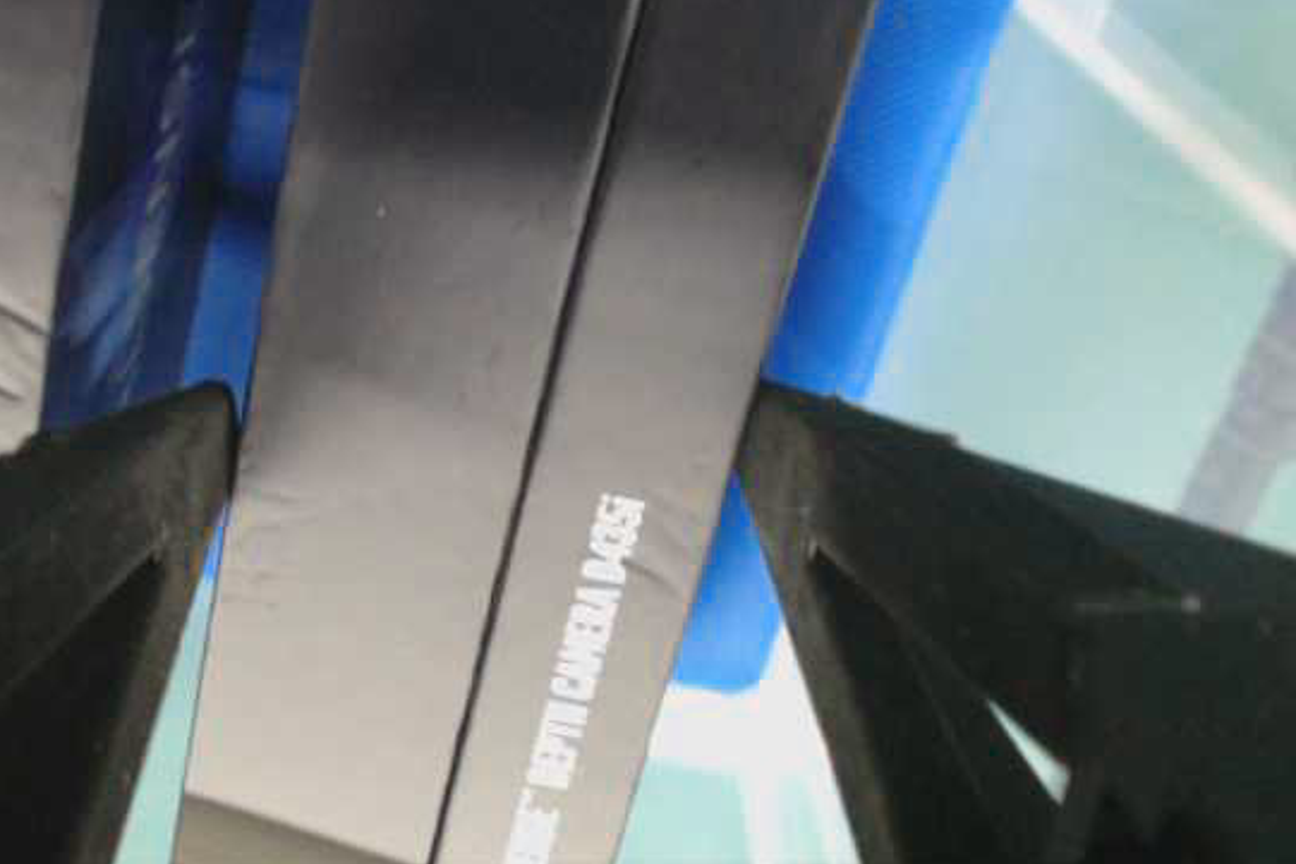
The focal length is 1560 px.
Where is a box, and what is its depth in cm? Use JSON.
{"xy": [755, 17], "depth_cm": 13.3}
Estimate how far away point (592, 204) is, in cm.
14.2
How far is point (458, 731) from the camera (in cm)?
16.8
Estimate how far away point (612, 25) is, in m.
0.13
